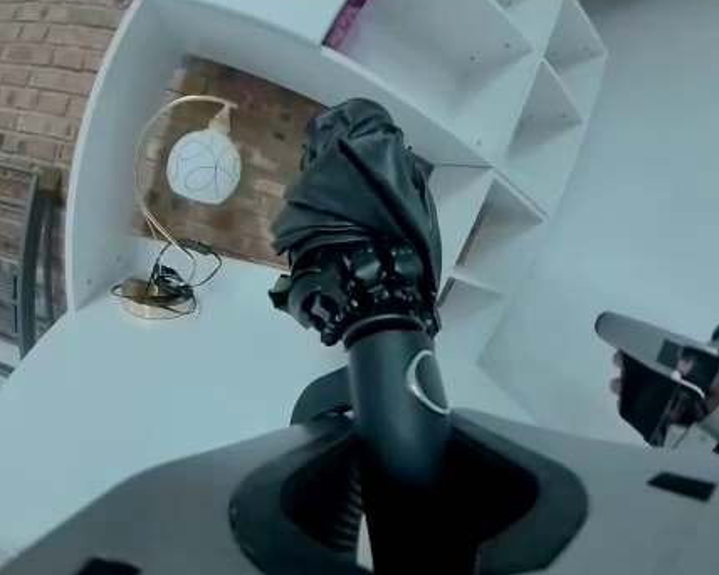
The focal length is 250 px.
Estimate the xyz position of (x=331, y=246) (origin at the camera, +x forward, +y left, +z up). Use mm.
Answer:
(106, 12, 17)

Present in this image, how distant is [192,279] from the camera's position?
52.7 centimetres

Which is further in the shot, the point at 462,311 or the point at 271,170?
the point at 462,311

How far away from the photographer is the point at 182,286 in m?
0.492

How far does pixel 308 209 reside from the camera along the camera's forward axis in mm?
110

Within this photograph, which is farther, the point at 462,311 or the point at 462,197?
the point at 462,311

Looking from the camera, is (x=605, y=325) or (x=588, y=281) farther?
(x=588, y=281)

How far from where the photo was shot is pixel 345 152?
103 mm

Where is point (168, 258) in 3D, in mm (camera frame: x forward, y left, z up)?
(526, 440, 64)

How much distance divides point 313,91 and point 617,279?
93.2 centimetres

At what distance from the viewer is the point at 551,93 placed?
0.456 meters

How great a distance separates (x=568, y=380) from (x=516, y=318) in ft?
0.920

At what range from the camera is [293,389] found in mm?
409

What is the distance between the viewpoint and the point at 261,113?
0.553m

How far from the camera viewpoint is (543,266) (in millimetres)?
732

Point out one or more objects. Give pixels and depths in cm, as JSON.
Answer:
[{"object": "handle", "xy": [390, 404], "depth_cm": 8.7}, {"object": "bunched canopy", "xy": [356, 227], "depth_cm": 10.4}]

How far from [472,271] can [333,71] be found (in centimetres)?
69.2

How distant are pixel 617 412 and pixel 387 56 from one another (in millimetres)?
1131
